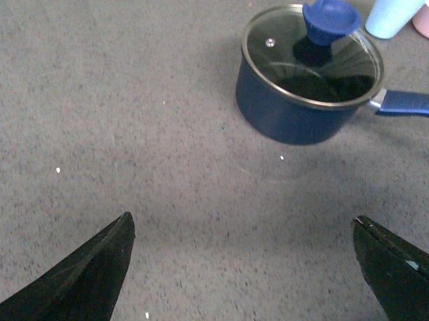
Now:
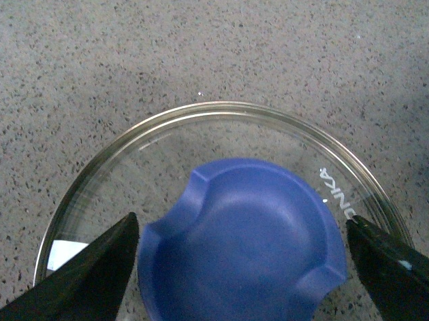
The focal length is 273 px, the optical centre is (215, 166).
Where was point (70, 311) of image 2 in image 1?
on the gripper
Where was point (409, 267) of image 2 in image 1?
on the gripper
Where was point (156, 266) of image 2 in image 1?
moved
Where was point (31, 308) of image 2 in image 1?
on the gripper
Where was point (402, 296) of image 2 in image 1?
on the gripper
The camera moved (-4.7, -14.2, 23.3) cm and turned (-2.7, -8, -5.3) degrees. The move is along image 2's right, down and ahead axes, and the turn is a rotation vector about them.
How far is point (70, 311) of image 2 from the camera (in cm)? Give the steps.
In image 1: it moves with the camera, so can't triangulate
Estimated depth ~ 6.2 cm
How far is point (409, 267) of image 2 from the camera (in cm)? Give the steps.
In image 1: it moves with the camera, so can't triangulate
Estimated depth ~ 7.2 cm
